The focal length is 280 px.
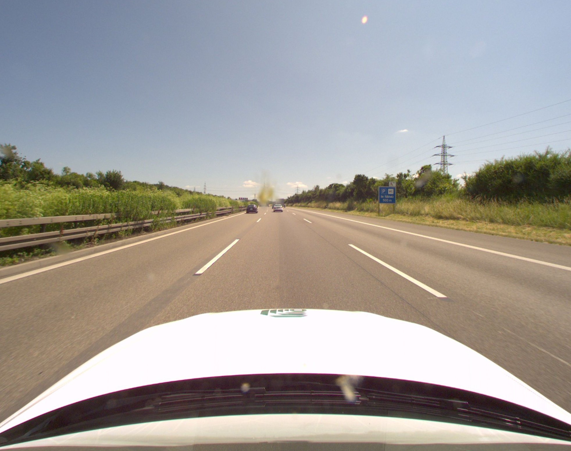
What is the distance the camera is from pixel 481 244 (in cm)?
1053

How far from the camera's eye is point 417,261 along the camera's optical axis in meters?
7.39

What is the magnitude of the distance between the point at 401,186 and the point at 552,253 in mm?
31970

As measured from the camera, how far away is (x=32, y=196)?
25.2 ft

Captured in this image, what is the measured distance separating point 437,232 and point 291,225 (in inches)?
356

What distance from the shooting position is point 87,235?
9.36 metres

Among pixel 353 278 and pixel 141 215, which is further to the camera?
pixel 141 215

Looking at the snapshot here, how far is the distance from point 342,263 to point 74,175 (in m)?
55.6

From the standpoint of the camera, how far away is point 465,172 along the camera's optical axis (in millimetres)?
25089

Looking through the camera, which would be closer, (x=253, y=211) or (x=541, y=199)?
(x=541, y=199)

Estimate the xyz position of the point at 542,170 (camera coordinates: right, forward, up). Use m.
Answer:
(15.90, 17.56, 3.42)

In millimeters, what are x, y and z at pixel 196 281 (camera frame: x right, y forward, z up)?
(-1782, 5730, -1085)

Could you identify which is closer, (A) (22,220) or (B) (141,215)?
(A) (22,220)

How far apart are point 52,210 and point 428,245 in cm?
1244

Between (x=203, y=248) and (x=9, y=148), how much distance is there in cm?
4060

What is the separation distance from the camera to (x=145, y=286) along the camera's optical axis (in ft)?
17.8

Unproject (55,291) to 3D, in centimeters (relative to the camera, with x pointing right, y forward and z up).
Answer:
(-418, 515, -117)

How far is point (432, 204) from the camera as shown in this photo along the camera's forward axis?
27.7 metres

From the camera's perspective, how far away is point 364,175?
51.0 meters

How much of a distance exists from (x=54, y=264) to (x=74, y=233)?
2.02 m

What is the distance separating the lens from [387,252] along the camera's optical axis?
894 centimetres

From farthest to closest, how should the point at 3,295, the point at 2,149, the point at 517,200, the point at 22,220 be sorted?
the point at 2,149 → the point at 517,200 → the point at 22,220 → the point at 3,295

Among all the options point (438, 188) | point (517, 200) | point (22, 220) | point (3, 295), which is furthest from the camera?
point (438, 188)
